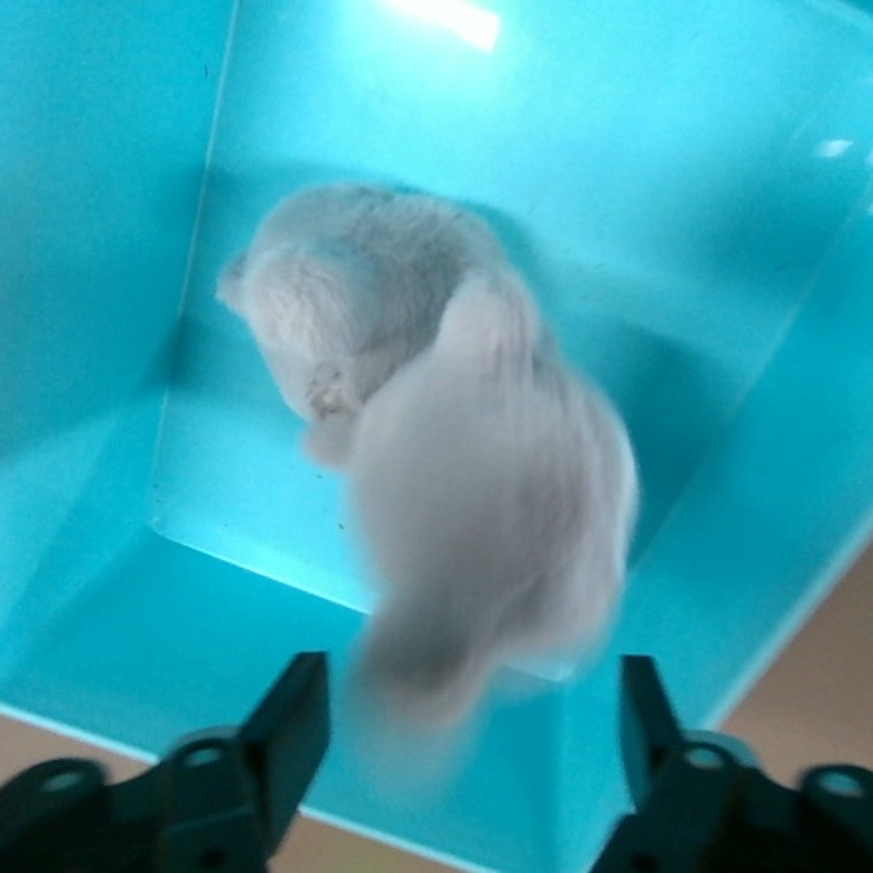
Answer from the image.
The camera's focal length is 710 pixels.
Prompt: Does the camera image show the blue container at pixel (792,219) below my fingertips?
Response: No.

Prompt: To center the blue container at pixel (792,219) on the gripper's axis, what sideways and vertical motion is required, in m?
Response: 0.107 m to the right, 0.134 m up.

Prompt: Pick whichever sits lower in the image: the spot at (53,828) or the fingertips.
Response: The spot at (53,828).

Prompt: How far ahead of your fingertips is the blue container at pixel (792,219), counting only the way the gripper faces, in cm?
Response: About 9.5 cm.

